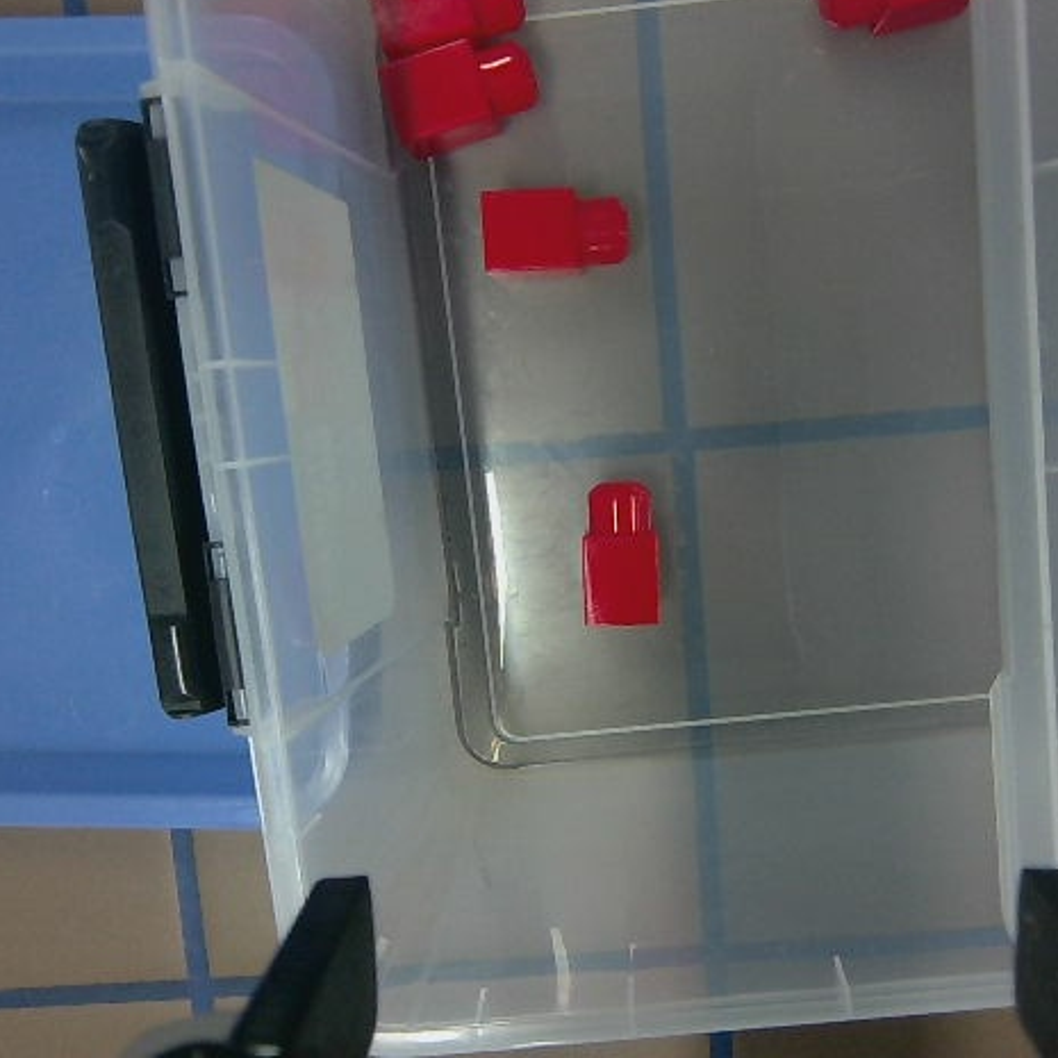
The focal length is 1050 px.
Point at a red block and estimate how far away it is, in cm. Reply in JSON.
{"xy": [617, 551], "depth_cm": 42.6}
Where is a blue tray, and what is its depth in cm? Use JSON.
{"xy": [17, 715], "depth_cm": 47.9}
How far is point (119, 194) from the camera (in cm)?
30.6
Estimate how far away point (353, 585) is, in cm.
35.9
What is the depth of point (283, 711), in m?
0.303
